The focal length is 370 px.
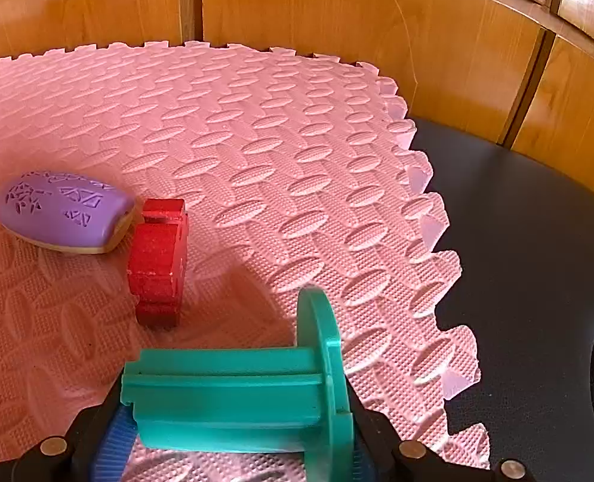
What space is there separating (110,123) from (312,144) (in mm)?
137

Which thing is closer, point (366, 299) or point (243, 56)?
point (366, 299)

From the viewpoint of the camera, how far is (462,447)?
0.115 metres

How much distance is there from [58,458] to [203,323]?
0.261ft

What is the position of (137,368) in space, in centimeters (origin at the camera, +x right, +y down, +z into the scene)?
(-4.3, 3.5, 8.9)

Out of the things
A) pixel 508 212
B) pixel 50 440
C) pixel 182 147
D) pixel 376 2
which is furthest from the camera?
pixel 376 2

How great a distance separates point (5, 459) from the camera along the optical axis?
0.079m

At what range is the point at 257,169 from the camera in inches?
7.92

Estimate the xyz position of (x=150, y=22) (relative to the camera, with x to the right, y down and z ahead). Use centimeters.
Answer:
(-14.7, -24.6, 32.9)

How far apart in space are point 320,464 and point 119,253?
121mm

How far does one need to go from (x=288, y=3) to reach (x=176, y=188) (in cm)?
26.1

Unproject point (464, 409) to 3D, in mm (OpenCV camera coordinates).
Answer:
(71, 65, 127)

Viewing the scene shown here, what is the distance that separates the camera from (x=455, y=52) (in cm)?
33.5

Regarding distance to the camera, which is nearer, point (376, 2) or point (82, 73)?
point (82, 73)

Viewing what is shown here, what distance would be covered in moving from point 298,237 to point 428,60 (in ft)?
0.988

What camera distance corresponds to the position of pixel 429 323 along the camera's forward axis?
15.1cm

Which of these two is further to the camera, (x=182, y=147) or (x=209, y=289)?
(x=182, y=147)

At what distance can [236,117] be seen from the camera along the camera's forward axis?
238 millimetres

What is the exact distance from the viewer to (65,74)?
27.7 cm

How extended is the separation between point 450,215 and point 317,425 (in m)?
0.168

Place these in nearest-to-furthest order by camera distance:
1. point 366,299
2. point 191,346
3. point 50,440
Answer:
point 50,440 → point 191,346 → point 366,299

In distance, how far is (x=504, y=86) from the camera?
1.151 ft

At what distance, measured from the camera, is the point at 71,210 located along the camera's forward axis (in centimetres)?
12.8
